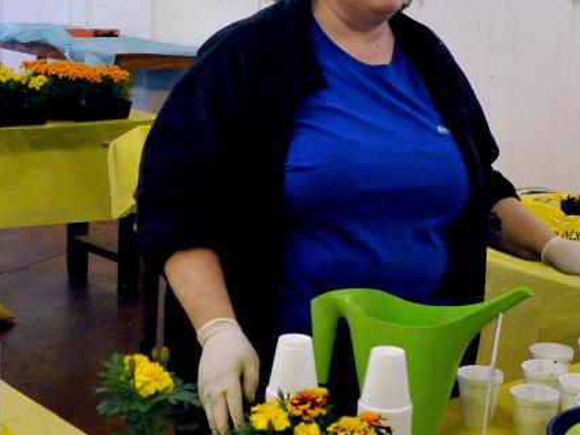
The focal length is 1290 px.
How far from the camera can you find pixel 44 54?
25.2 ft

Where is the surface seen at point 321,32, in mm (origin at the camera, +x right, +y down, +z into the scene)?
(47, -279, 1958)

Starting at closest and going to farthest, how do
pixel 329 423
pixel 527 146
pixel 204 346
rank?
pixel 329 423 → pixel 204 346 → pixel 527 146

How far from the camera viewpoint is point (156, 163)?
1.85 m

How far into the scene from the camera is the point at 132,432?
133cm

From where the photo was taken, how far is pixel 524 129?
5545 mm

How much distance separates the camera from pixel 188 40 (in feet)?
25.3

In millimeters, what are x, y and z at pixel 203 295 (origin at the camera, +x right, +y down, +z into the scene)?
(-119, 108, 1764)

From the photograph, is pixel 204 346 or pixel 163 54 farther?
pixel 163 54

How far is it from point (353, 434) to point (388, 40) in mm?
973

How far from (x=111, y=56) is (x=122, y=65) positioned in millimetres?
83

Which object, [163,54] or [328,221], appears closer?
[328,221]

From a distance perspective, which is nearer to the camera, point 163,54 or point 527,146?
point 527,146

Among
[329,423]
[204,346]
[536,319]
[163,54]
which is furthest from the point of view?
[163,54]

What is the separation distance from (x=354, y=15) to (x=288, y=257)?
1.22 ft

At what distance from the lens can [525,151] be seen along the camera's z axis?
18.2 feet

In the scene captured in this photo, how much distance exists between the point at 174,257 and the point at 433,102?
0.50m

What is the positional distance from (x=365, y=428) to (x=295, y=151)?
735 millimetres

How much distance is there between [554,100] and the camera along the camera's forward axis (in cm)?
537

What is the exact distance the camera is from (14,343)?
4.46m

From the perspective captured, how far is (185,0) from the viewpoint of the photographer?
7.71 meters

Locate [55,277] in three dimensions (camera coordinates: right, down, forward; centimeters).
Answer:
(-100, 26, 541)

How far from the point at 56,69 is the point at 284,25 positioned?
118 inches
